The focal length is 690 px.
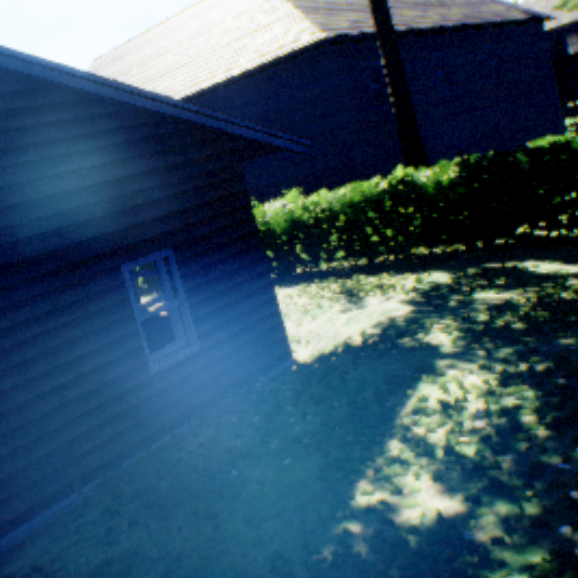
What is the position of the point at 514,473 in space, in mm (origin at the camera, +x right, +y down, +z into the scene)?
(1709, 1444, 6156)

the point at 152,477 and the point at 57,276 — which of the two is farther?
the point at 57,276

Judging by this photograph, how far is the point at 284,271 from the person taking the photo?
1774 cm

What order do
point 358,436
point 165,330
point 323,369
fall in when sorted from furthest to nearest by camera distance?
point 165,330 → point 323,369 → point 358,436

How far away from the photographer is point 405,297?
1284 cm

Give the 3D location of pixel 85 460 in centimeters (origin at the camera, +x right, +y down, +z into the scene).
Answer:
(-257, 216, 854)

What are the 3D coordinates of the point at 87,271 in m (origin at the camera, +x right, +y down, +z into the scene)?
(-2.65, -0.23, 8.81)

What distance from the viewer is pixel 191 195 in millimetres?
10540

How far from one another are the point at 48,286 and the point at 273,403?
10.2 ft

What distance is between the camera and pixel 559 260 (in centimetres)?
1289

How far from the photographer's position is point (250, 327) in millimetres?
11347

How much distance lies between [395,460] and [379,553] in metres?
1.42

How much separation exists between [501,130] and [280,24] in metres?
12.3

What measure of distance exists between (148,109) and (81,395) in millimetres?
3984

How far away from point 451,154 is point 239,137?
59.0ft

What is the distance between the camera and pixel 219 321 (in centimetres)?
1079

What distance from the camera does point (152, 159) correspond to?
392 inches

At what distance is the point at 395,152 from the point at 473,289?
12739 millimetres

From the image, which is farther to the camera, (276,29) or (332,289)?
(276,29)

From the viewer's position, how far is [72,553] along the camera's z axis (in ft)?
20.7

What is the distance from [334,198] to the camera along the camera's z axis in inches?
649

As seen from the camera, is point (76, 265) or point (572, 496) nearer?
point (572, 496)

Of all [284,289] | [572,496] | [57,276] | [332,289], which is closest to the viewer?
[572,496]
